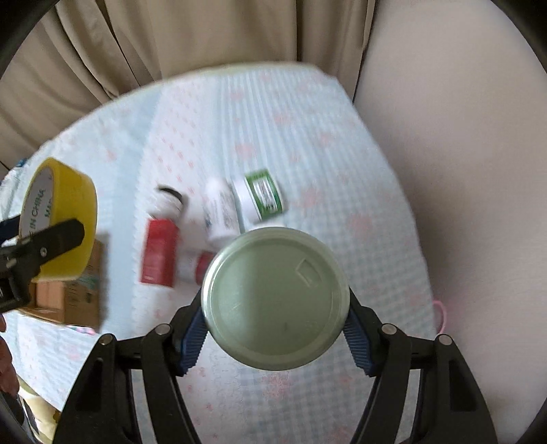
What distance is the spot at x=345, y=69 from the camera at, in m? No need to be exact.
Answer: Depth: 0.50 m.
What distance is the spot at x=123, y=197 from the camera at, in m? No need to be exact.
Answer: Depth: 0.32 m.
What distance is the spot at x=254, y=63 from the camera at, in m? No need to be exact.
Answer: Depth: 0.49 m.
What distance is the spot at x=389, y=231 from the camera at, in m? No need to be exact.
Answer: Depth: 0.30 m.
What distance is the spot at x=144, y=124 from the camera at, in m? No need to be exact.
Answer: Depth: 0.39 m.
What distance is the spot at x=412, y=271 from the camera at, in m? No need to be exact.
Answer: Depth: 0.28 m.
